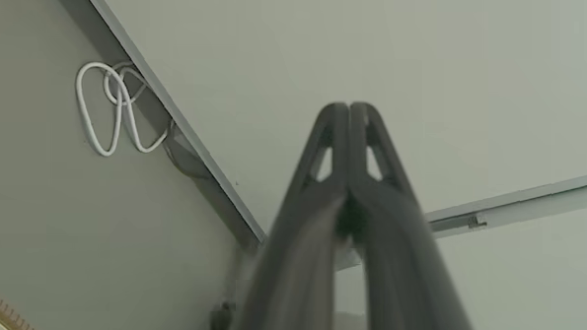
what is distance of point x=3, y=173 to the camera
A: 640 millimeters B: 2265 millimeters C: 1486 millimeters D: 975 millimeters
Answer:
A
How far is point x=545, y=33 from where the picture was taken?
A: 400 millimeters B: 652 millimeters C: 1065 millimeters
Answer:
B
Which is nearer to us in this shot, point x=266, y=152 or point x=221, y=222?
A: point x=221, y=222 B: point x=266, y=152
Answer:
B
